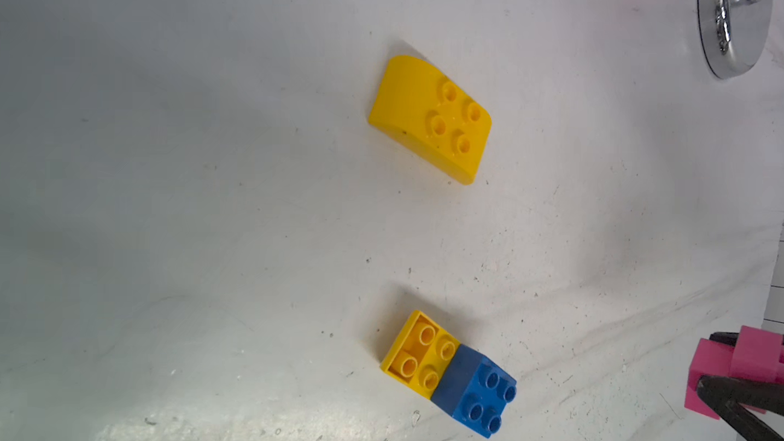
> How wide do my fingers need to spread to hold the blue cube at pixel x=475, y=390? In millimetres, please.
Roughly 37 mm.
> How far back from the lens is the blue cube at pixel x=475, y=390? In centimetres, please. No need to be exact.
Depth: 19 cm.
